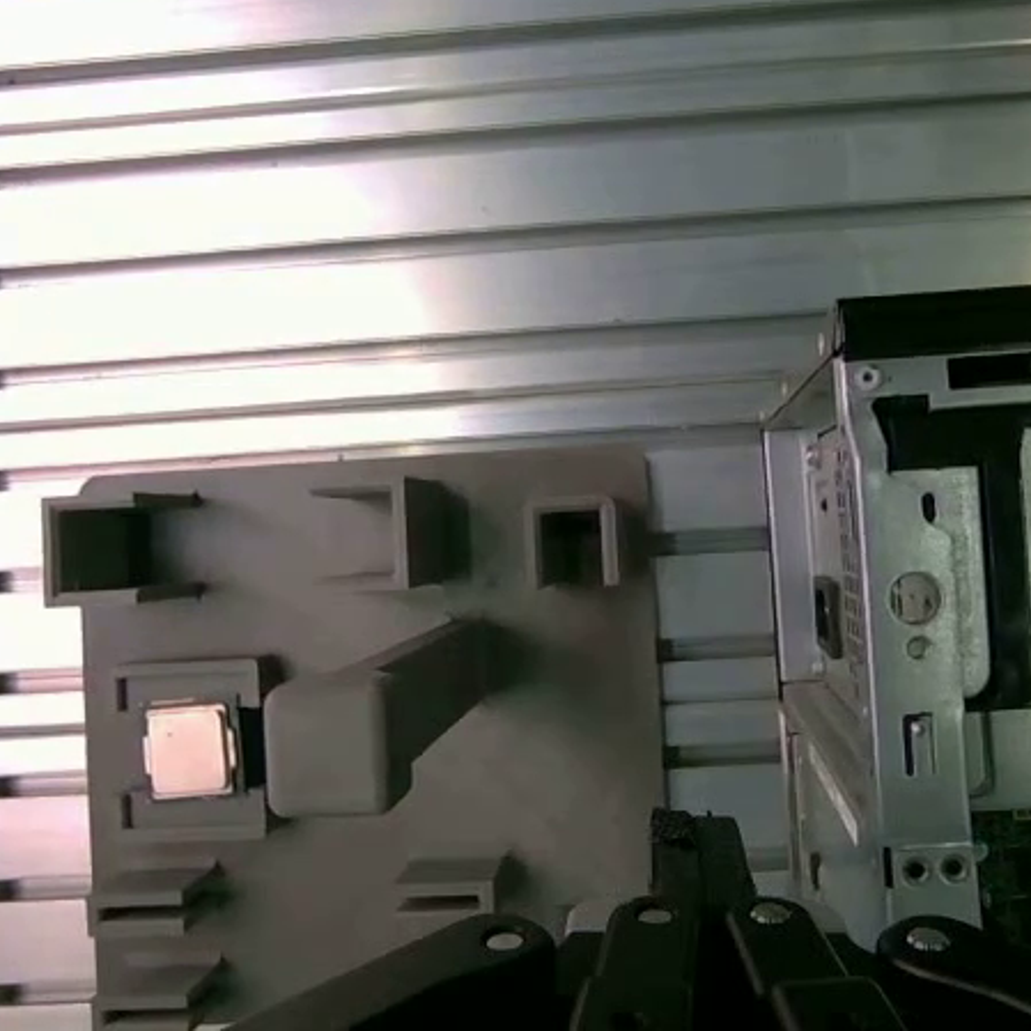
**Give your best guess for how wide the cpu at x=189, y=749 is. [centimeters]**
3.4cm

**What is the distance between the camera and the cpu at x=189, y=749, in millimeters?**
327mm

